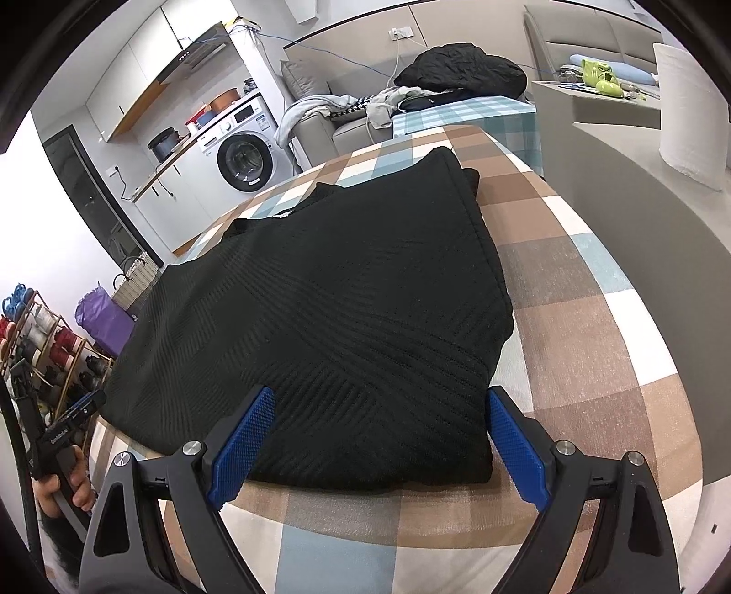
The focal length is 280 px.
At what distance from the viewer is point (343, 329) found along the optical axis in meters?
0.178

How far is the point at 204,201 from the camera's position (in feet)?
7.226

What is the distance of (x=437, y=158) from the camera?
0.278 m

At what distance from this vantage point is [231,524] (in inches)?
5.34

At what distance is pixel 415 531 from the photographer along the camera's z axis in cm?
10.7

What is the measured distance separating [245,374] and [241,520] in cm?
11.1

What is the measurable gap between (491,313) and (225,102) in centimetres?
252.5

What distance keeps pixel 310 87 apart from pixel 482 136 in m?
1.846

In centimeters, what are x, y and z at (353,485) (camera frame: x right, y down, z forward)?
(-1.2, 8.7, 12.5)

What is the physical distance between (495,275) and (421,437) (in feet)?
0.347

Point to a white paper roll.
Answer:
(690,114)

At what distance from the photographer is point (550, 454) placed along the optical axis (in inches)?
2.56

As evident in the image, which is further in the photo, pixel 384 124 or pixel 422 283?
pixel 384 124

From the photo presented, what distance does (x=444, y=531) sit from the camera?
0.103 metres

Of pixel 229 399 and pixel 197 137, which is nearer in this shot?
pixel 229 399

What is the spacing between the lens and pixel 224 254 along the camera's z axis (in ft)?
1.123

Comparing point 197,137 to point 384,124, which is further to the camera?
point 197,137

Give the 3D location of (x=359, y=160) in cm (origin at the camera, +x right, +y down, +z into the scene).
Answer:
(-3.5, -30.5, 48.6)
